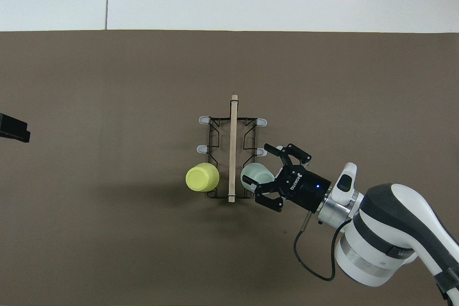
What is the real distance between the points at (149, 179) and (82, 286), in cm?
33.6
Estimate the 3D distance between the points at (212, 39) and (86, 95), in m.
0.407
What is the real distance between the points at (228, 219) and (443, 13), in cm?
90.2
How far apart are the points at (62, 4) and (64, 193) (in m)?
0.580
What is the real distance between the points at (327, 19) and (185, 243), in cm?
78.9
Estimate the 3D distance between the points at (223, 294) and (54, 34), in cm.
91.0
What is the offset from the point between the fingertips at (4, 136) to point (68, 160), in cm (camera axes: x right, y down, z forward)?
-3.6, 4.8, 29.2
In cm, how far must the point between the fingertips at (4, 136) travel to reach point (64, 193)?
32.0
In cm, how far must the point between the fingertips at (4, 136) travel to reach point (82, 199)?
32.1
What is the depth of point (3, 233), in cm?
83.5
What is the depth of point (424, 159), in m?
0.850
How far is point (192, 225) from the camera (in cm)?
83.9
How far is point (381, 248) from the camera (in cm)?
43.9
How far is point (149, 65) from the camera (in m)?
0.888
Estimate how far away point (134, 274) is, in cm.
81.8
